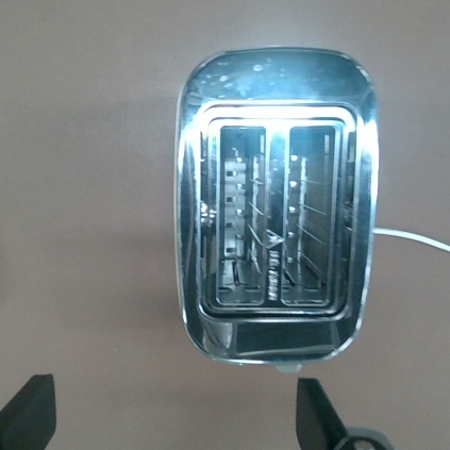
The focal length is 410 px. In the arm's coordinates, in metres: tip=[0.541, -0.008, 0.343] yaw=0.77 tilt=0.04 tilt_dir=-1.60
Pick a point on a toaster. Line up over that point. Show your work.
Toaster: pixel (273, 87)
Spot straight below the gripper: (197, 282)
Error right in the image ~ 0.058 m
Error up in the image ~ 0.147 m
Image right, in the arm's axes = (cos(yaw), sin(yaw)) = (cos(0.77), sin(0.77)) = (0.718, 0.696)
Image up, in the arm's axes = (-sin(yaw), cos(yaw)) = (-0.696, 0.718)
Move = error right * image right + error up * image up = 0.058 * (0.718, 0.696) + 0.147 * (-0.696, 0.718) = (-0.061, 0.146) m
Goal = tip + move = (0.541, -0.008) + (-0.061, 0.146) = (0.480, 0.138) m
Distance to move = sqrt((-0.061)**2 + 0.146**2) = 0.158 m
Lined up before moving (within 0.02 m)? 0.158 >= 0.02, so no
